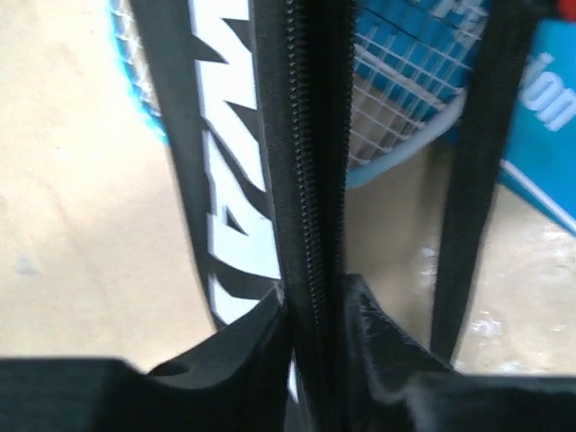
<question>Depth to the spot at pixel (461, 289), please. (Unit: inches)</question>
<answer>approx. 7.9 inches</answer>
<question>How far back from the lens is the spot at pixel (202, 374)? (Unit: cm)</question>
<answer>approx. 7.3 centimetres</answer>
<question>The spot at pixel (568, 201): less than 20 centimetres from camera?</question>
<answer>yes</answer>
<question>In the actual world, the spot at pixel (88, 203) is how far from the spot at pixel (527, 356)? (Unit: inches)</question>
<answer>approx. 9.8 inches</answer>
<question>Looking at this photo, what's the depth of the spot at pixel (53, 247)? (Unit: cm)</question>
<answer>approx. 29.8 centimetres</answer>
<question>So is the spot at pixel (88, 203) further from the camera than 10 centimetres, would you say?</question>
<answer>yes</answer>
